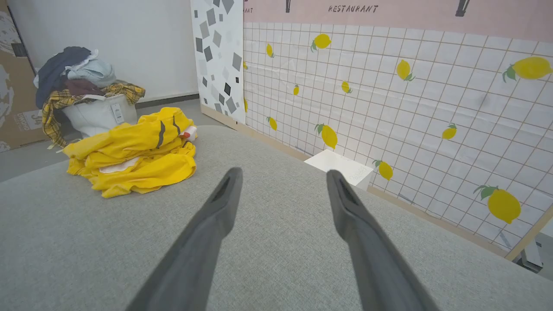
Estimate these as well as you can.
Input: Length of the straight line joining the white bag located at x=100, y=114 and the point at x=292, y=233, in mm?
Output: 1349
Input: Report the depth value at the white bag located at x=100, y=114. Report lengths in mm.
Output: 1125
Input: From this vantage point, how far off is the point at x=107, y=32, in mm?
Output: 1318
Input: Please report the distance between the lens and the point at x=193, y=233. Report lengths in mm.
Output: 69
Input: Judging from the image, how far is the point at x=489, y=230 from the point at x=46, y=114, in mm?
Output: 1879
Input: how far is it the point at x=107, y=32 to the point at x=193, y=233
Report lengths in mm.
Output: 1831
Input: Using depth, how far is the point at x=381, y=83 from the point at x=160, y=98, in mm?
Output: 1672
